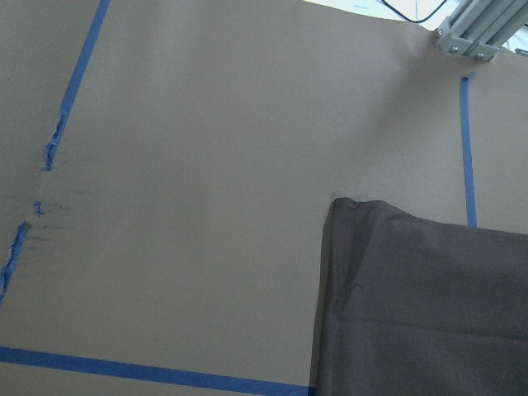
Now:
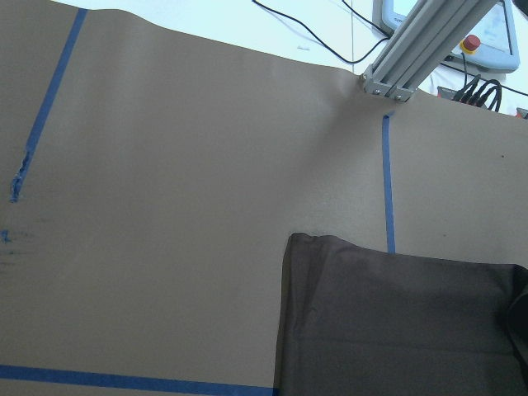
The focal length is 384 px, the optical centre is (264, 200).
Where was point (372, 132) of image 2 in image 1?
[448, 96]
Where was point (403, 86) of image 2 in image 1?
[487, 42]
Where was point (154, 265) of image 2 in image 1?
[201, 244]
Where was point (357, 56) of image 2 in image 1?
[422, 15]
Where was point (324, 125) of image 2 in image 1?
[392, 88]
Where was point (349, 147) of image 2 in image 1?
[421, 113]
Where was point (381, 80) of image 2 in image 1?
[461, 35]
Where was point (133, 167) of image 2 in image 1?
[176, 134]
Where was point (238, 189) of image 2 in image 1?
[294, 160]
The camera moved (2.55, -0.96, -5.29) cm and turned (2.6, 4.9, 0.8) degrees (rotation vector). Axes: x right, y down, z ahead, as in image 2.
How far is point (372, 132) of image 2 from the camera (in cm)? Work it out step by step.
Match in image 1: (448, 96)
Lens distortion: small
With the camera's turn undone = (448, 96) rotated by (-2.6, -4.9, -0.8) degrees = (406, 116)
Parallax in x = 406 − 372 = 34 px
Pixels from centre = 406 − 264 = 142 px
Depth = (focal length × move right − pixels from centre × move ahead) / parallax = (384 × 2.55 − 142 × (-5.29)) / 34 = (979.2 − (-751.18)) / 34 = 1730.38 / 34 = 50.9 cm
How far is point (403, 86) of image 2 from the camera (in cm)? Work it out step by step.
Match in image 1: (487, 42)
Lens distortion: small
With the camera's turn undone = (487, 42) rotated by (-2.6, -4.9, -0.8) degrees = (440, 66)
Parallax in x = 440 − 403 = 37 px
Pixels from centre = 440 − 264 = 176 px
Depth = (focal length × move right − pixels from centre × move ahead) / parallax = (384 × 2.55 − 176 × (-5.29)) / 37 = (979.2 − (-931.04)) / 37 = 1910.24 / 37 = 51.6 cm
